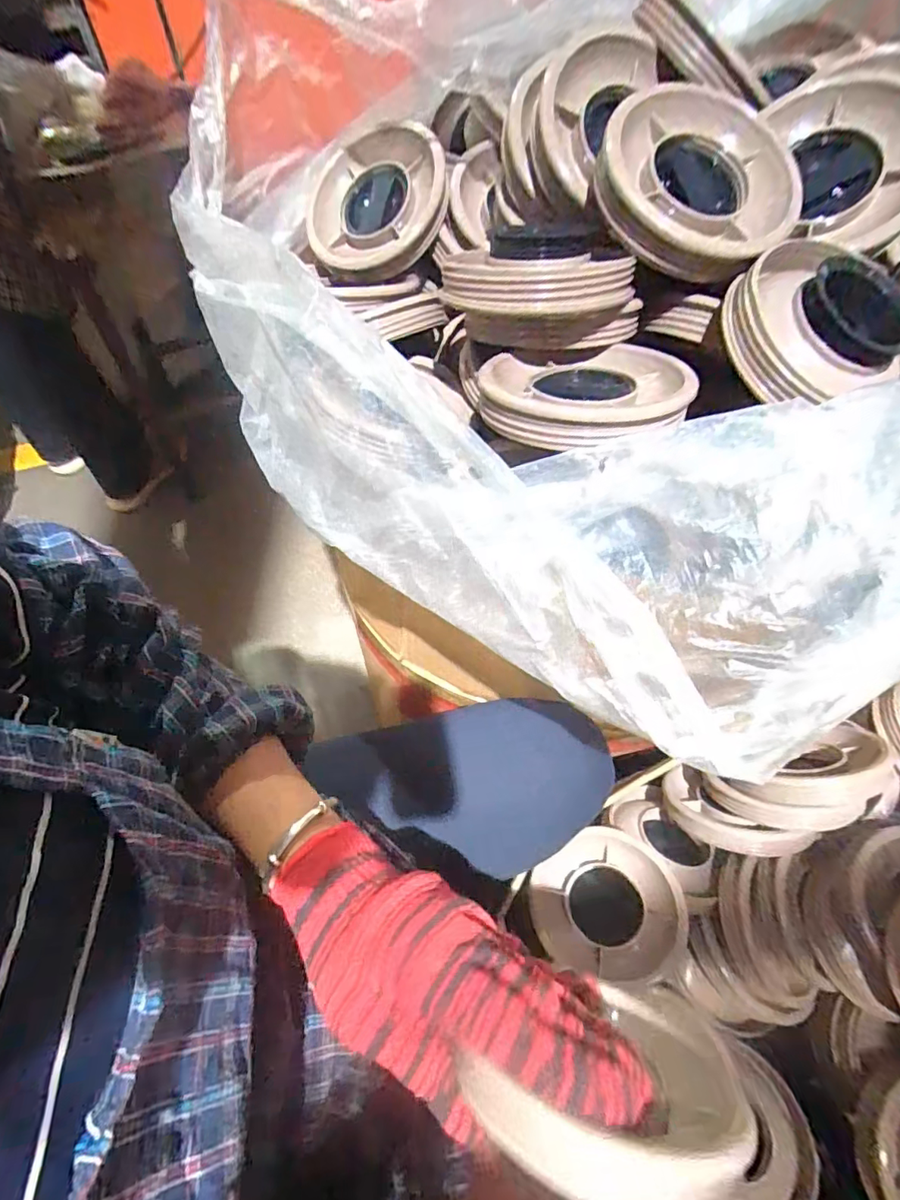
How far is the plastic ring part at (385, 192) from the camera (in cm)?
43.5
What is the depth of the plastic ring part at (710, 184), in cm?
31.5
